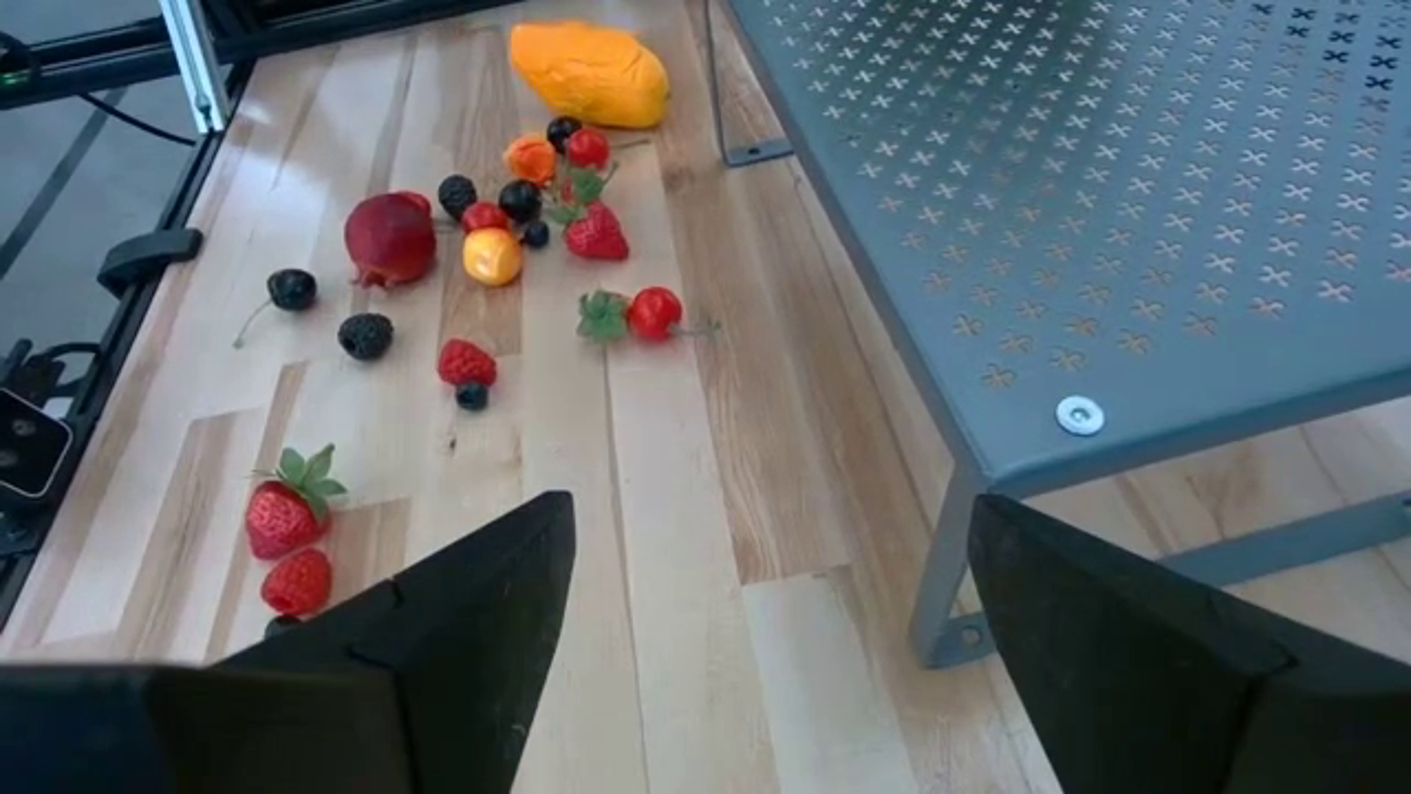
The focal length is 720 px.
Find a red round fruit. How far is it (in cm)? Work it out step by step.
Pixel: (653, 312)
Edge pixels: (635, 333), (674, 294)
Apparent size = sqrt((674 - 635)^2 + (333 - 294)^2) = 55 px
Physical size ≈ 2.7 cm
Distance from the camera = focal length * physical size / apparent size = 720 * 2.7 / 55 = 35.3 cm
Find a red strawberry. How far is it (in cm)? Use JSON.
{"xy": [296, 587], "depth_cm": 28.5}
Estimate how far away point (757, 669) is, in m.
0.259
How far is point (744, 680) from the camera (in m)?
0.258
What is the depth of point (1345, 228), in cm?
17.2
